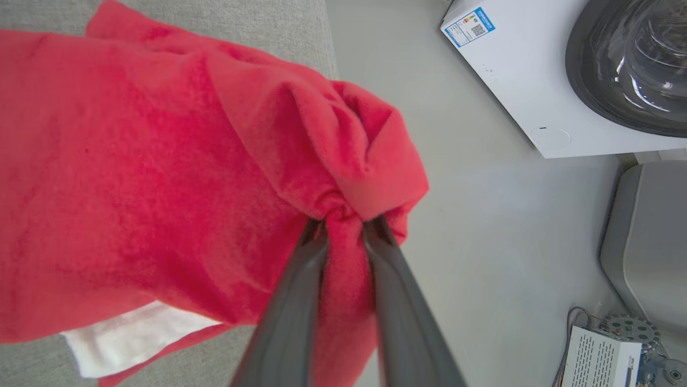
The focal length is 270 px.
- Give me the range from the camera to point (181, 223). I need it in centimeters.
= 14.0
